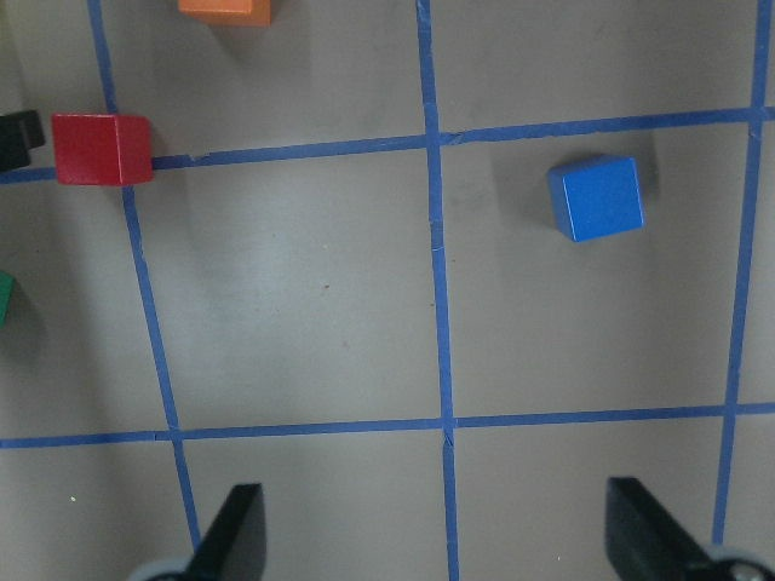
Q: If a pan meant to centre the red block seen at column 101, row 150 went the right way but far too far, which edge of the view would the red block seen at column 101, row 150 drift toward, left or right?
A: right
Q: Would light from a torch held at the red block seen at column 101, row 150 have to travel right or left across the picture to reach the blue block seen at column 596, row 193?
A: right
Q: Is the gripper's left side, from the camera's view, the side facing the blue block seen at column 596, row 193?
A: no
